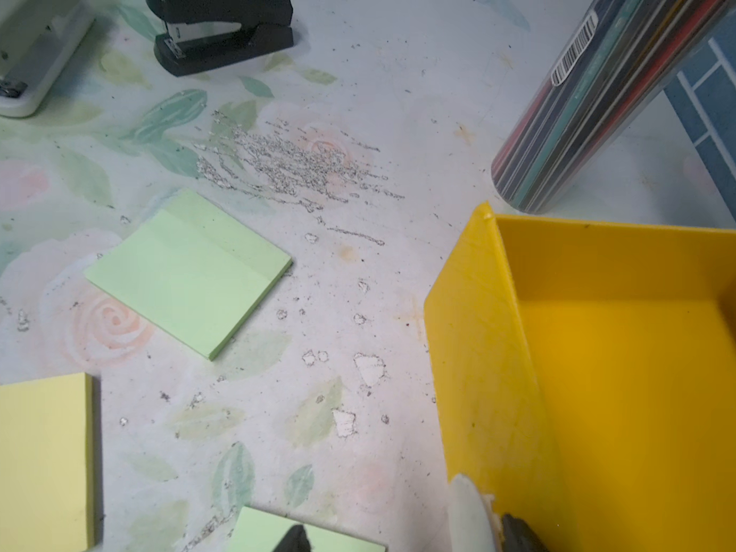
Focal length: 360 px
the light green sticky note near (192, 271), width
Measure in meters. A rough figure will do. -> About 0.08 meters.
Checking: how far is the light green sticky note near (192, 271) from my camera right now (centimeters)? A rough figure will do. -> About 21 centimeters.
